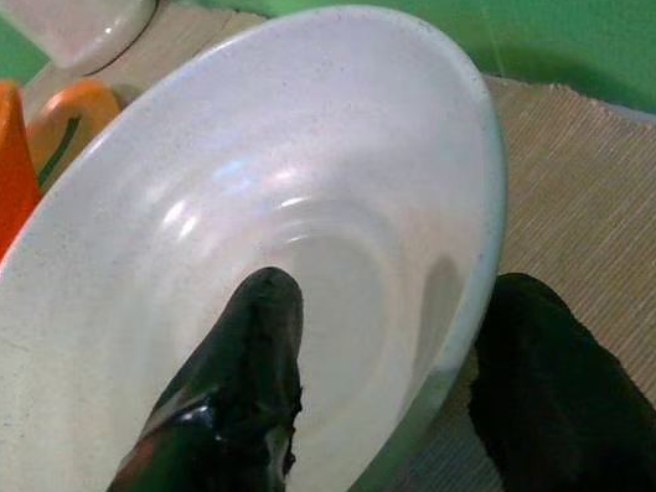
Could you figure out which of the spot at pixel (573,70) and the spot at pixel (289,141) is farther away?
It's the spot at pixel (289,141).
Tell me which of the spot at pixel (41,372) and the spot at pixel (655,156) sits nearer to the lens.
The spot at pixel (655,156) is in front.
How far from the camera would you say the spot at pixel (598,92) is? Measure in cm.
Maybe 14.0 cm.
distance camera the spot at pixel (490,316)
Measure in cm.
Looks like 7.7 cm.
